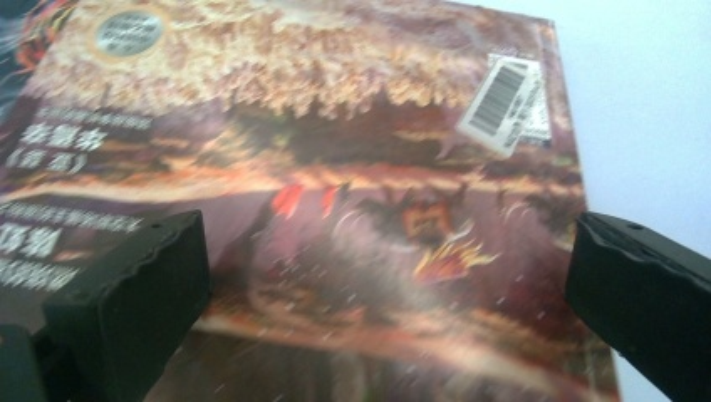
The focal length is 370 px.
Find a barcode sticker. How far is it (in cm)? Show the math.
Location: (492, 123)
Endpoints: (478, 91), (529, 116)
Apparent size = √((529 − 478)² + (116 − 91)²) = 57 px
Physical size ≈ 2.0 cm
Distance = focal length × physical size / apparent size = 370 × 2.0 / 57 = 13.0 cm
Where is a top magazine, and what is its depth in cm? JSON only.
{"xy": [354, 124], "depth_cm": 11.6}
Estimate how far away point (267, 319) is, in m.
0.086
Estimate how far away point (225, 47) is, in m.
0.131
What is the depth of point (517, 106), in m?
0.132
